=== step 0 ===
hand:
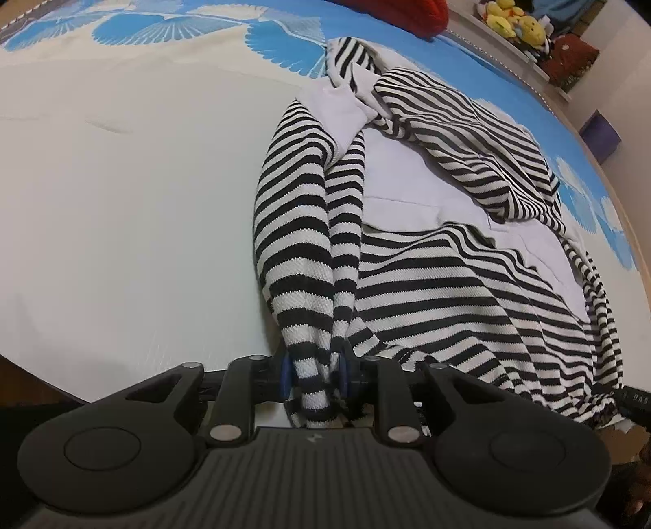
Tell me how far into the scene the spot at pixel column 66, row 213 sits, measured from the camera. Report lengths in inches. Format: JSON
{"value_in": 6.4}
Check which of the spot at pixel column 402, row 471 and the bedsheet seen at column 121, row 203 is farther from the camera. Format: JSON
{"value": "bedsheet seen at column 121, row 203"}
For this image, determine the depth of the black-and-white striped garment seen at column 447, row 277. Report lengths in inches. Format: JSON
{"value_in": 8.3}
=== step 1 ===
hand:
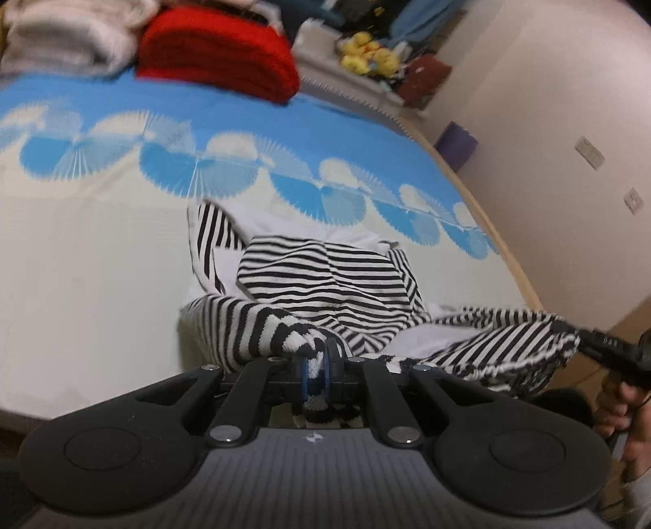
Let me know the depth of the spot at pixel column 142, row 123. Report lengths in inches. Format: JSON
{"value_in": 22.4}
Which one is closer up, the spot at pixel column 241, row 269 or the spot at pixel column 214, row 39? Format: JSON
{"value": "spot at pixel column 241, row 269"}
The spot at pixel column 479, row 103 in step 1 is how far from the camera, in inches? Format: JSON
{"value_in": 58.0}
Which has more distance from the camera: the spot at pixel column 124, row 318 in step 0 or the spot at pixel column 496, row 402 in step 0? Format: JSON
{"value": "spot at pixel column 124, row 318 in step 0"}
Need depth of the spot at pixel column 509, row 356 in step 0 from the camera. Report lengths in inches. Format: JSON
{"value_in": 7.8}
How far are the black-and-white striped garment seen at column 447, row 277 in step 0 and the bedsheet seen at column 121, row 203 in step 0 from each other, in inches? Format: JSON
{"value_in": 9.6}
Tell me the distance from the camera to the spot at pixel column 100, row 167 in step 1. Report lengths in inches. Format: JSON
{"value_in": 17.3}
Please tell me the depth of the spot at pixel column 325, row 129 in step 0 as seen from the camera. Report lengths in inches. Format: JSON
{"value_in": 9.5}
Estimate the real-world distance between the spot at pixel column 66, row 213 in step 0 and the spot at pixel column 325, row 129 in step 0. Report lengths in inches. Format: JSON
{"value_in": 8.7}
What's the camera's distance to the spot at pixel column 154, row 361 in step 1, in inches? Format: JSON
{"value_in": 12.4}
